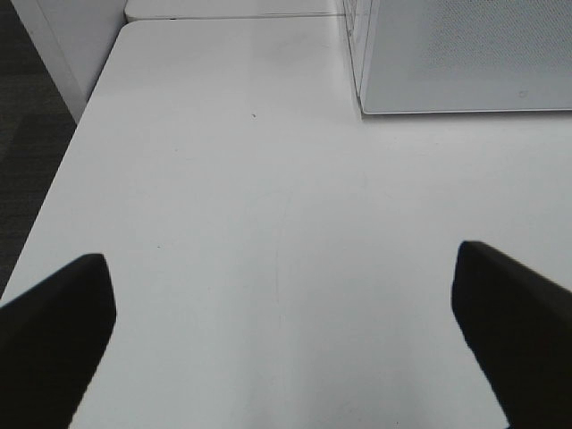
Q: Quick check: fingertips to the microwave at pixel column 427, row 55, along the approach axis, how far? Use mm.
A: 372 mm
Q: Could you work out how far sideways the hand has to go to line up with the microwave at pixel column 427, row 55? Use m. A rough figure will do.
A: right by 0.15 m
